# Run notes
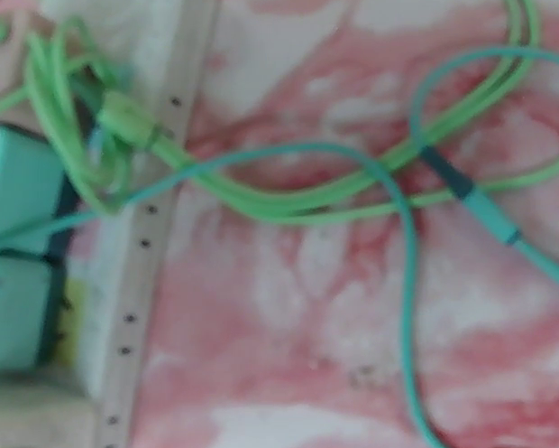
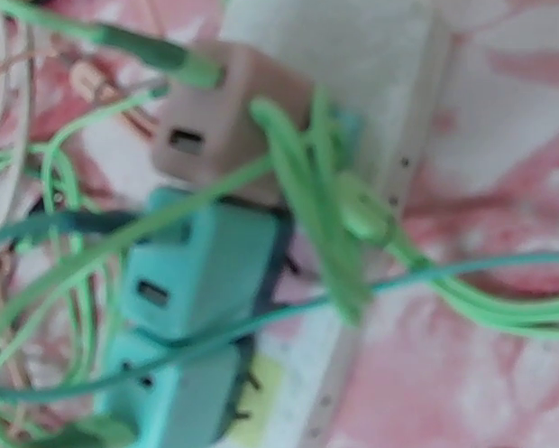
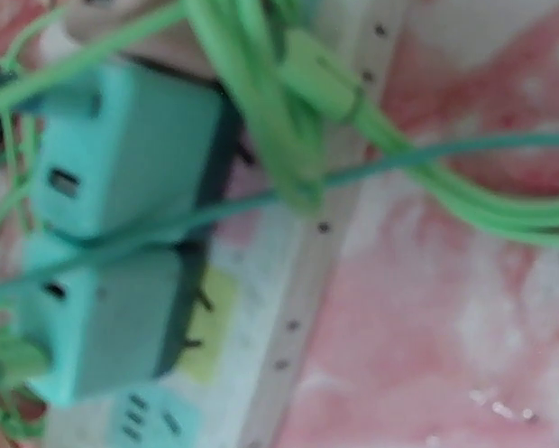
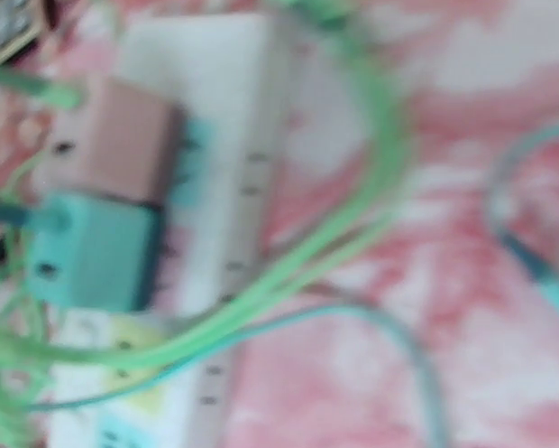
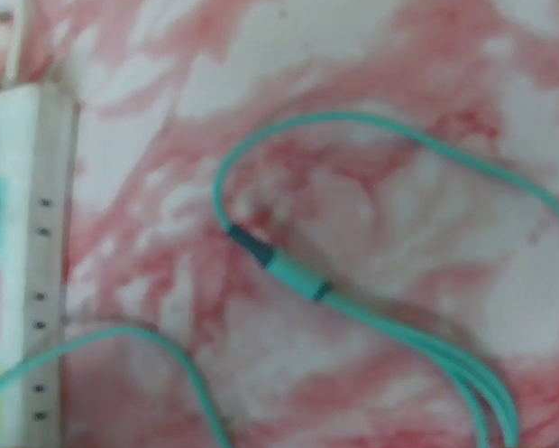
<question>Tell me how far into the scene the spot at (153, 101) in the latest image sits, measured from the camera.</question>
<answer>About 258 mm.</answer>
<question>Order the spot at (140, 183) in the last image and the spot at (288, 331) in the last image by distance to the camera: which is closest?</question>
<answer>The nearer one is the spot at (288, 331) in the last image.</answer>
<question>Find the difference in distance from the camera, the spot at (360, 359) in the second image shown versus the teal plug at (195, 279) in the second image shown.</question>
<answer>55 mm.</answer>
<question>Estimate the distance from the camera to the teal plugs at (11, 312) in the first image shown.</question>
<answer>It's roughly 193 mm from the lens.</answer>
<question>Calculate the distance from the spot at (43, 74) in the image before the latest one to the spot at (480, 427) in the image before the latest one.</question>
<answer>About 302 mm, straight-line.</answer>
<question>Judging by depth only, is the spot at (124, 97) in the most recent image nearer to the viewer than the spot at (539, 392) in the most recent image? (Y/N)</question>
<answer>N</answer>
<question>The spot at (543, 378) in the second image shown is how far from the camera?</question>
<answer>Roughly 180 mm from the viewpoint.</answer>
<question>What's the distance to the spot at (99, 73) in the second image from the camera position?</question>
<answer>Looks like 274 mm.</answer>
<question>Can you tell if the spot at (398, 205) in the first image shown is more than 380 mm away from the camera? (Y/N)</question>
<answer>N</answer>
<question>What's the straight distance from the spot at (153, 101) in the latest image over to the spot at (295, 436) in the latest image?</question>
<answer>Estimated: 152 mm.</answer>
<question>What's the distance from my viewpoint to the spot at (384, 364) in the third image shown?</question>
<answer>Depth: 172 mm.</answer>
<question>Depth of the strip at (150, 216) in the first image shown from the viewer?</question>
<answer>Approximately 224 mm.</answer>
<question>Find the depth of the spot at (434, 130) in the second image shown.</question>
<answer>Roughly 203 mm from the viewpoint.</answer>
